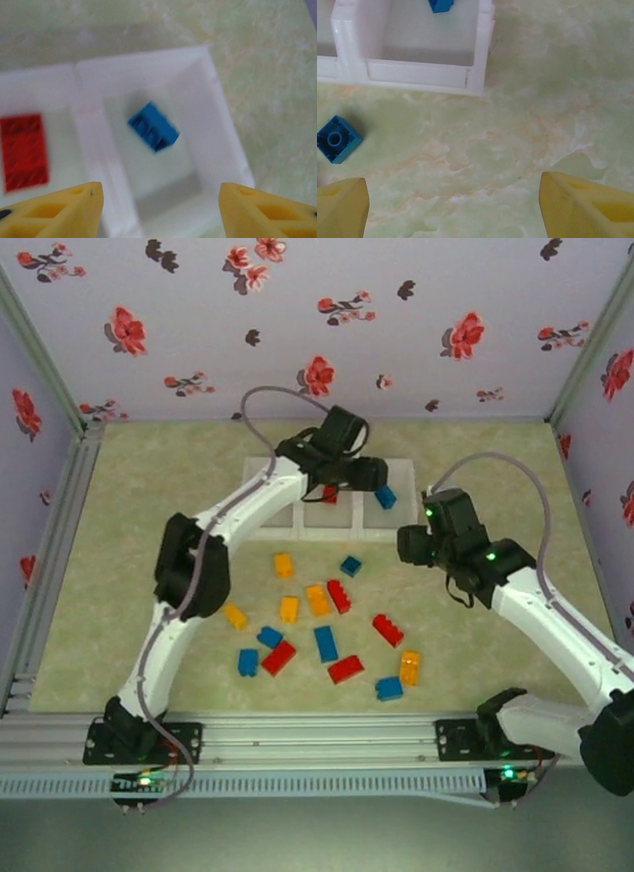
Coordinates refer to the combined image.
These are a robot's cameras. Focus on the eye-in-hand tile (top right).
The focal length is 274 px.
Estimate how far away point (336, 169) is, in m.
0.264
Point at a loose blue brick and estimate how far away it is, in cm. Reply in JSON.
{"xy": [336, 139], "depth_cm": 25.8}
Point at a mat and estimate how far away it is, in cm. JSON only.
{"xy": [586, 52], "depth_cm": 28.3}
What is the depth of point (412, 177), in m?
0.257
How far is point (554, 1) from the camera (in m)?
0.304
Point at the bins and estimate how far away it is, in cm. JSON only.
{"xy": [418, 74], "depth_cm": 24.5}
